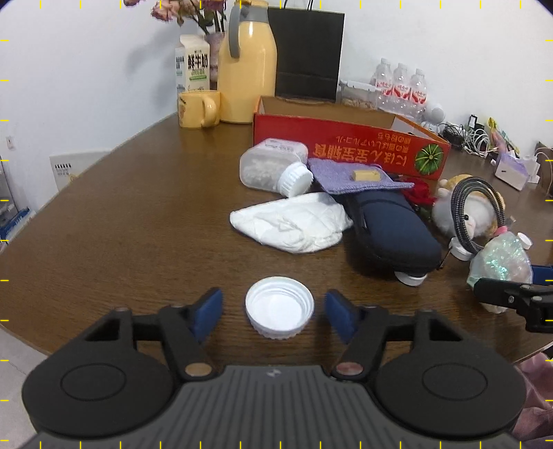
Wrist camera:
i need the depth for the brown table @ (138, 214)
~243mm
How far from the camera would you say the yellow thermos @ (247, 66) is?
~483mm
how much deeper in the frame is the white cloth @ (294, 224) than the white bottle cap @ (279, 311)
~72mm
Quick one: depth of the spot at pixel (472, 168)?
~524mm
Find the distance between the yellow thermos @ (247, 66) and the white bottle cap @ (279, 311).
~532mm
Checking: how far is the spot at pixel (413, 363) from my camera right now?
~56mm
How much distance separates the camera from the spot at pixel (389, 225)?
~195mm
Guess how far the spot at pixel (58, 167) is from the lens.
~889mm
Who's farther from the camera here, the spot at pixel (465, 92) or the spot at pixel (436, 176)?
The spot at pixel (465, 92)
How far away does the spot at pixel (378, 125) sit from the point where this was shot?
~546mm
